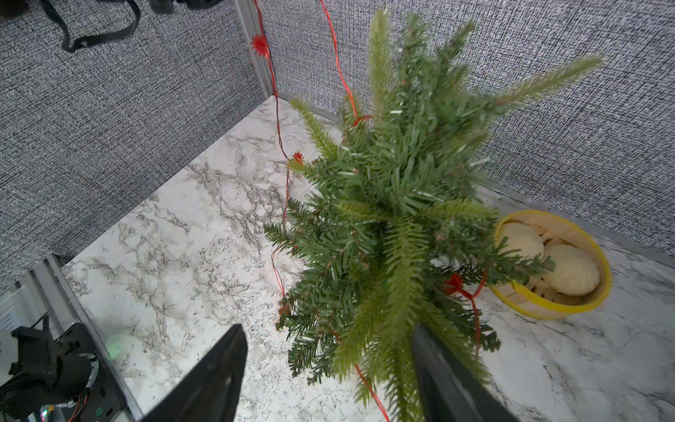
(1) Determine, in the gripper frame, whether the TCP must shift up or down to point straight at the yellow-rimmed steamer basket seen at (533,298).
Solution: Down.
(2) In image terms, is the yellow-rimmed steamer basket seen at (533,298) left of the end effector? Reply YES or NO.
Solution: NO.
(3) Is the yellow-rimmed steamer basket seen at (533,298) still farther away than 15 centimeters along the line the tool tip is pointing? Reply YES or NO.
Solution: YES.
